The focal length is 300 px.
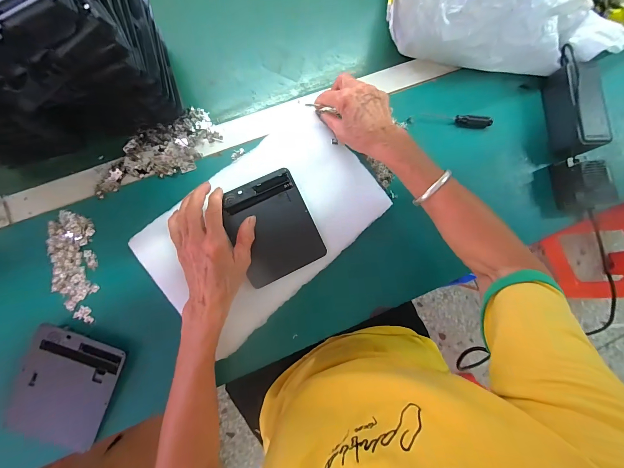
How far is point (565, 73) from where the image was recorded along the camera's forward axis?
1.442 feet

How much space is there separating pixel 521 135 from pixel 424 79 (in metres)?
0.18

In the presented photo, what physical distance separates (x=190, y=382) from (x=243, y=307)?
0.346 ft

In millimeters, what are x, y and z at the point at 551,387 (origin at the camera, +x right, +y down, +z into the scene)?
(181, 116, 223)

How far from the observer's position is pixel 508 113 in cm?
47.0

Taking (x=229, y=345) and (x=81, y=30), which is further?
(x=229, y=345)

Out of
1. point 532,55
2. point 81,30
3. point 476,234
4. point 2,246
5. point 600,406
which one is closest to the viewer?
point 600,406

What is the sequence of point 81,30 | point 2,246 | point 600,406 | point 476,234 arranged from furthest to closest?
point 2,246, point 476,234, point 81,30, point 600,406

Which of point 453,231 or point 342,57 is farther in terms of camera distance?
point 342,57

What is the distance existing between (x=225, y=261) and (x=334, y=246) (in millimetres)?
151

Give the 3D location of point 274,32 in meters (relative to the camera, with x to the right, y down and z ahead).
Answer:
(-0.058, -0.307, 0.452)

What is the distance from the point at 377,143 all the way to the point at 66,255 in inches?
16.66

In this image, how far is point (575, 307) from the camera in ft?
4.06

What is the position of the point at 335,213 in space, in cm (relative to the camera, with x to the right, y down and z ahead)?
(3.3, -2.9, 41.9)

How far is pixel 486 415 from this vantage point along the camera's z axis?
234 millimetres

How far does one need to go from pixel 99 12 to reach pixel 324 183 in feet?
0.93

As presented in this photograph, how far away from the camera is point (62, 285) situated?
38.2cm

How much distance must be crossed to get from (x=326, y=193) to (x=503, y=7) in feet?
1.09

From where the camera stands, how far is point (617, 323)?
4.180 feet

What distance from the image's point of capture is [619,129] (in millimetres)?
476

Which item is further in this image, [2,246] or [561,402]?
[2,246]

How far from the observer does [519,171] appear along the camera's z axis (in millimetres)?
464

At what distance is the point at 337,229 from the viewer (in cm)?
41.4
